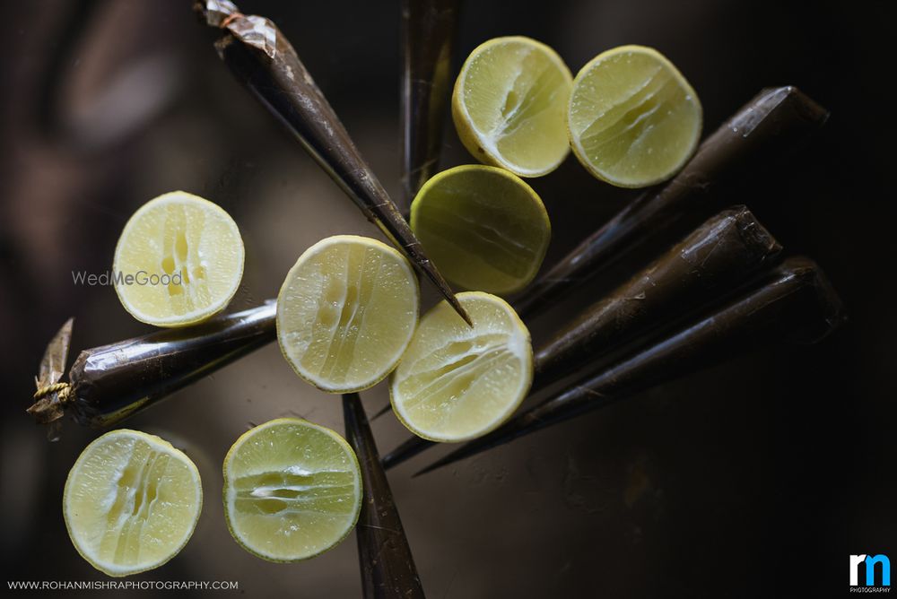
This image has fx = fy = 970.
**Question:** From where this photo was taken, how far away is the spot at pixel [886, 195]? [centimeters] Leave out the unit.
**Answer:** 31.4

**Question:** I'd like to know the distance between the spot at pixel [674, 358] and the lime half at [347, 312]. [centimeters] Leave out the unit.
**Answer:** 9.8

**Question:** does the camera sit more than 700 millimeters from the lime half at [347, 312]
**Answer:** No.

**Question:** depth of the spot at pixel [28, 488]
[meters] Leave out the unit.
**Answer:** 0.307

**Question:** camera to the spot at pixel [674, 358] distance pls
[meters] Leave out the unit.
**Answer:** 0.292

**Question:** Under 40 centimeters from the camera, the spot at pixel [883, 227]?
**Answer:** Yes.

